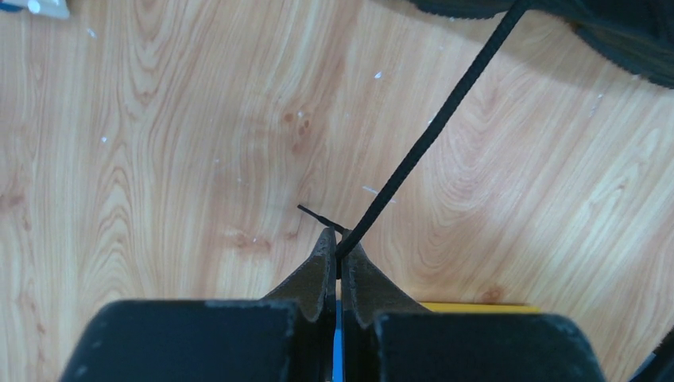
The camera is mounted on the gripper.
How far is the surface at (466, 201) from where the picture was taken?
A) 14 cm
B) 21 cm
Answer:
B
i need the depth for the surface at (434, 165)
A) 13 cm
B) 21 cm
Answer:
B
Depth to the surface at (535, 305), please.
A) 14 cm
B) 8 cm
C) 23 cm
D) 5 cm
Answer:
C
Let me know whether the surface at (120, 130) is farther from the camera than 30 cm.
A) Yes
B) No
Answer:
B
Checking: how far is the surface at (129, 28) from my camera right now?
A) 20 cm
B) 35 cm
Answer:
A
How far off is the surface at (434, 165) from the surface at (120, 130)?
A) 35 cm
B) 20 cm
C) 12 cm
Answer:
B
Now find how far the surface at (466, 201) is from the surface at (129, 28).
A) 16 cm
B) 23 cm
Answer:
B
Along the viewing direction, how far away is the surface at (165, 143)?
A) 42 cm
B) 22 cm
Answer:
B
